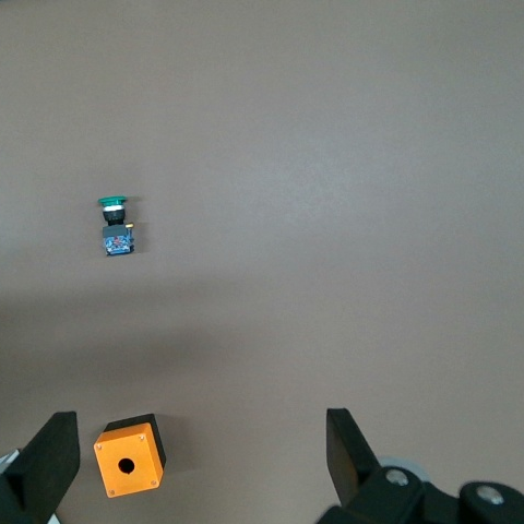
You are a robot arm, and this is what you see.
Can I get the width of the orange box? 8.7 centimetres
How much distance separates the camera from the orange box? 56.1 centimetres
